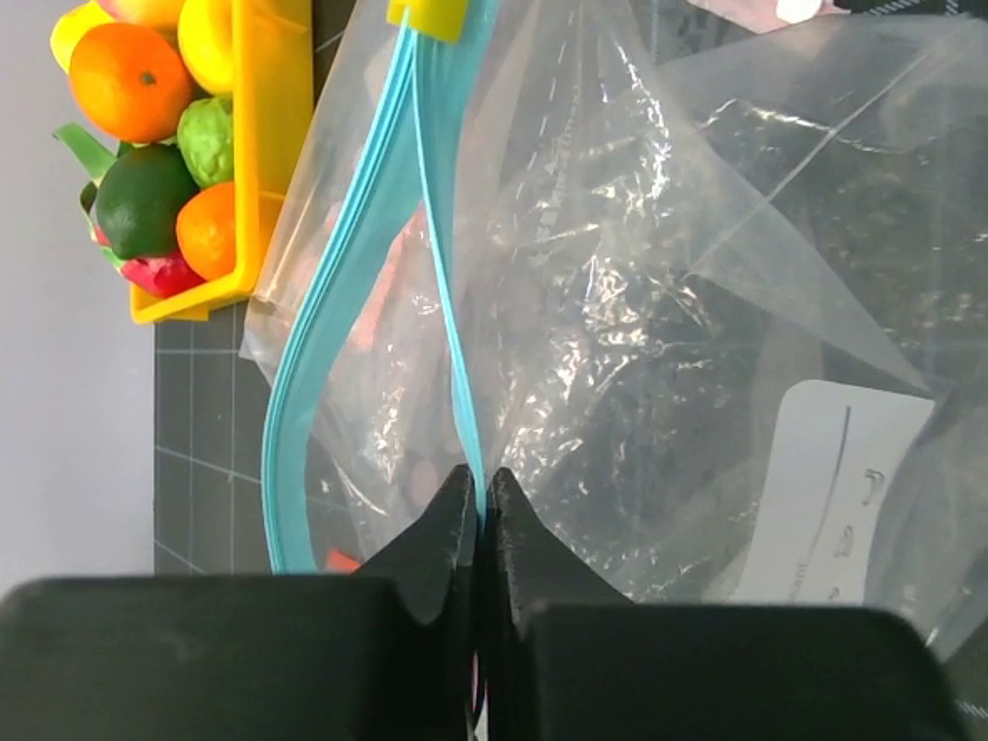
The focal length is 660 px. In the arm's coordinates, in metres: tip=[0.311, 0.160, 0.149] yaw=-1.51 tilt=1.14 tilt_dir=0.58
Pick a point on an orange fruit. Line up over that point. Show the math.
Orange fruit: pixel (132, 84)
Going straight down, the gripper lands at: (745, 460)
Gap right in the image ≈ -0.358 m
Gap up in the image ≈ 0.231 m
Image right, in the arm's axes = (cos(yaw), sin(yaw)) = (cos(-1.51), sin(-1.51)) = (0.061, -0.998)
Image up, in the arm's axes = (-sin(yaw), cos(yaw)) = (0.998, 0.061)
Move = gap right × image right + gap up × image up = -0.358 × (0.061, -0.998) + 0.231 × (0.998, 0.061) = (0.209, 0.371) m
Target = tip + move = (0.311, 0.160) + (0.209, 0.371) = (0.520, 0.531) m
Length of the move = √(0.209² + 0.371²) = 0.426 m
Lined up already (within 0.02 m)? 0.426 ≥ 0.02, so no
